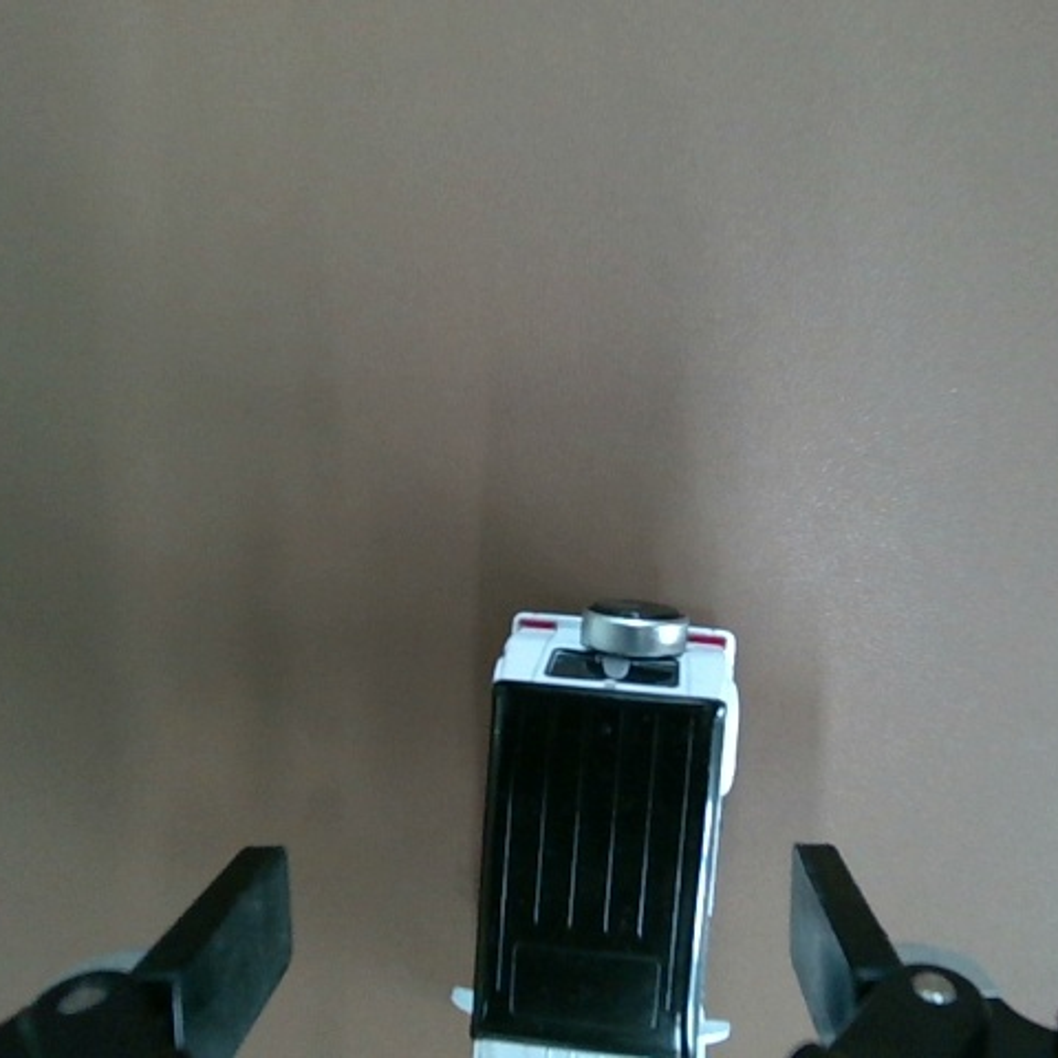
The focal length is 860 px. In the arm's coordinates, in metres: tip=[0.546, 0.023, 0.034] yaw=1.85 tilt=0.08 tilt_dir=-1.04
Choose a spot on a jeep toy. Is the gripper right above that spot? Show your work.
Jeep toy: at (602, 862)
Going straight down, the gripper lands at: (541, 861)
Error right in the picture ≈ 0.014 m
Error up in the picture ≈ 0.008 m
Picture right, in the arm's axes = (cos(yaw), sin(yaw)) = (cos(1.85), sin(1.85)) = (-0.276, 0.961)
Picture up, in the arm's axes = (-sin(yaw), cos(yaw)) = (-0.961, -0.276)
Move = error right × picture right + error up × picture up = 0.014 × (-0.276, 0.961) + 0.008 × (-0.961, -0.276) = (-0.012, 0.011) m
New position = tip + move = (0.546, 0.023) + (-0.012, 0.011) = (0.534, 0.034) m
Distance to move = √((-0.012)² + 0.011²) = 0.016 m
Lined up (within 0.02 m)? 0.016 < 0.02, so yes
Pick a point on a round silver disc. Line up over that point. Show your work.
Round silver disc: at (635, 631)
Going straight down, the gripper lands at: (541, 861)
Error right in the picture ≈ 0.019 m
Error up in the picture ≈ 0.044 m
Picture right, in the arm's axes = (cos(yaw), sin(yaw)) = (cos(1.85), sin(1.85)) = (-0.276, 0.961)
Picture up, in the arm's axes = (-sin(yaw), cos(yaw)) = (-0.961, -0.276)
Move = error right × picture right + error up × picture up = 0.019 × (-0.276, 0.961) + 0.044 × (-0.961, -0.276) = (-0.048, 0.006) m
New position = tip + move = (0.546, 0.023) + (-0.048, 0.006) = (0.498, 0.029) m
Distance to move = √((-0.048)² + 0.006²) = 0.048 m
Lined up already (within 0.02 m)? 0.048 ≥ 0.02, so no
